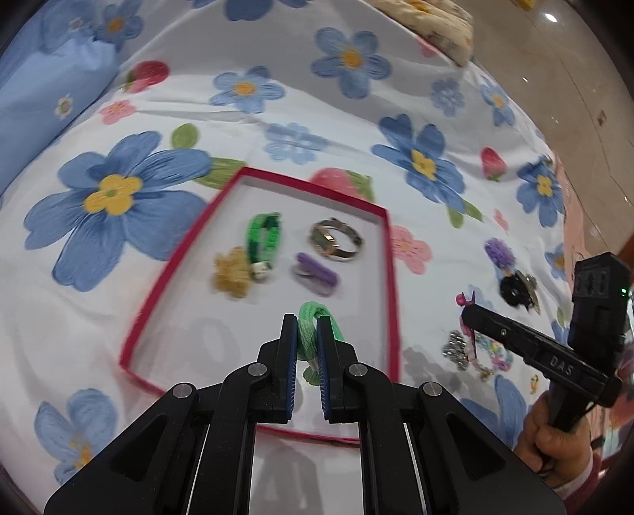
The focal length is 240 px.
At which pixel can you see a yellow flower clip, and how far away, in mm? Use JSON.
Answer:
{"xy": [232, 273], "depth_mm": 205}

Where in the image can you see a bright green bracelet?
[264, 236]

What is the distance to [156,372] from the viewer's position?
5.87 inches

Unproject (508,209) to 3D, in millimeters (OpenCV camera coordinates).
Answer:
(618, -155, 540)

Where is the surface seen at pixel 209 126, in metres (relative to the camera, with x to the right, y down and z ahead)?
(-0.163, -0.227, 0.348)

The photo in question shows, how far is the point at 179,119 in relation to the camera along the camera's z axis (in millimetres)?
334

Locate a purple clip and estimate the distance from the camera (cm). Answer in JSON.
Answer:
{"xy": [317, 273], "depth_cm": 23.5}

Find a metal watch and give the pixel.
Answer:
[337, 240]

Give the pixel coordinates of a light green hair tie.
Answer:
(311, 333)

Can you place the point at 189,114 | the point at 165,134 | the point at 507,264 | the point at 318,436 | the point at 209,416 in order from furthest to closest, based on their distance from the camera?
the point at 507,264 → the point at 189,114 → the point at 165,134 → the point at 318,436 → the point at 209,416

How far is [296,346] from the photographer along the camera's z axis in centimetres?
9.8

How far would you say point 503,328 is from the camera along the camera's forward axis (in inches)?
5.19

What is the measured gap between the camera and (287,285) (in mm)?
238

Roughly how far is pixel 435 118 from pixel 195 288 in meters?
0.623

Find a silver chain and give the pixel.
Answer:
(456, 347)

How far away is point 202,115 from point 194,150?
0.101m

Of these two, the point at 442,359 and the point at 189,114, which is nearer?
the point at 442,359

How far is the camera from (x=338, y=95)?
42.0cm

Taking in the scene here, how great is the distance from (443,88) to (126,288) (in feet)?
2.333

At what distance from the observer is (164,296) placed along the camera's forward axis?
18.4cm

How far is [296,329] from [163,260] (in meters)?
0.166

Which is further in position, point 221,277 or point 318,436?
point 221,277

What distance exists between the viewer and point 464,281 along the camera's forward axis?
315mm
